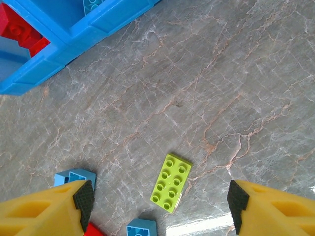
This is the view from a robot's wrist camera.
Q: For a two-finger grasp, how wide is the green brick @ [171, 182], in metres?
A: 0.032 metres
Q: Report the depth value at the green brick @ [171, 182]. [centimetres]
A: 22.5 centimetres
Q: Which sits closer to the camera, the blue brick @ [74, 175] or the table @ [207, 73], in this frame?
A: the table
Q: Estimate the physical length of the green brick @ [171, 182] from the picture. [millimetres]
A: 65 millimetres
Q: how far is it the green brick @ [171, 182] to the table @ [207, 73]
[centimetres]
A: 13.4 centimetres
